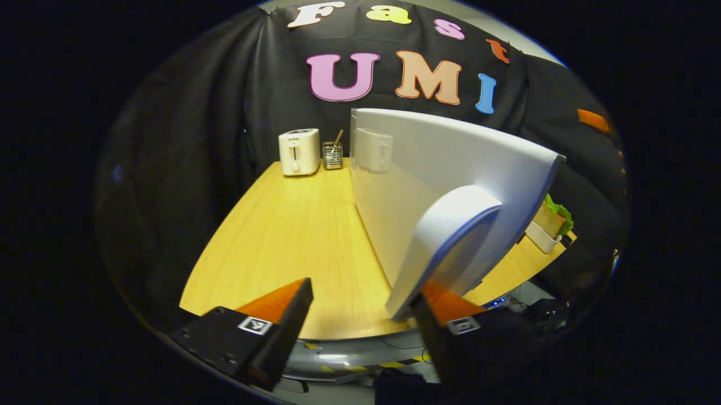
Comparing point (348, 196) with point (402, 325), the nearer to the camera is point (402, 325).
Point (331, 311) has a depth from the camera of 19.1 cm.
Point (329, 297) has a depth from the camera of 21.0 cm.
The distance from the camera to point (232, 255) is 25.2 cm.
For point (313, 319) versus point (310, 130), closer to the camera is point (313, 319).
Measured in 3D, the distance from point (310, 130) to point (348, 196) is 36.1 cm.
